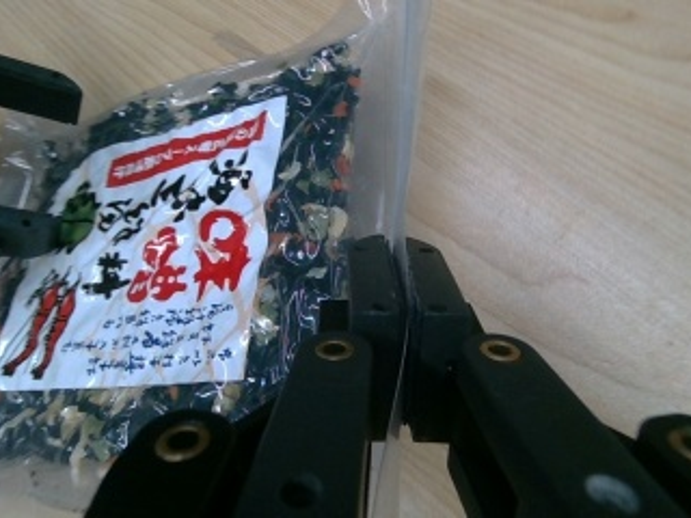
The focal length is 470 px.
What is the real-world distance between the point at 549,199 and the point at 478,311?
0.04m

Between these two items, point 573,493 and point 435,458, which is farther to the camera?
point 435,458

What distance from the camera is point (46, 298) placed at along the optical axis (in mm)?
177

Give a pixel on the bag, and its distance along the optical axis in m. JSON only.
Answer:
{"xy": [163, 281], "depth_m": 0.159}

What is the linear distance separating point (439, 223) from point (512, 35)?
3.34 inches

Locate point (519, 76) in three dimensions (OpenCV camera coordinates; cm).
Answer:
(6.5, -6.9, 17.5)

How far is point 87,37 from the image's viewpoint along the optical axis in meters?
0.27

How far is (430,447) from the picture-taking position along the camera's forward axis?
0.13 m

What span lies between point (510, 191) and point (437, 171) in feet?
0.09

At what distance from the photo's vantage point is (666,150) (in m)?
0.15

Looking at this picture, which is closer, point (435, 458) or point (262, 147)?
point (435, 458)

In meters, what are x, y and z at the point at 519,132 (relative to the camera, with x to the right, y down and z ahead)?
(0.062, -0.045, 0.167)

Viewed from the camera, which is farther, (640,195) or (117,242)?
(117,242)

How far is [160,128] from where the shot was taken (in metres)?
0.19

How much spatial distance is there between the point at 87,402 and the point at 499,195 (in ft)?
0.51

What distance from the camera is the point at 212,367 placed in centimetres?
13.3

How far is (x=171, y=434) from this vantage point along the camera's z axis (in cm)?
5.9

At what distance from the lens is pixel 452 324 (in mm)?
80
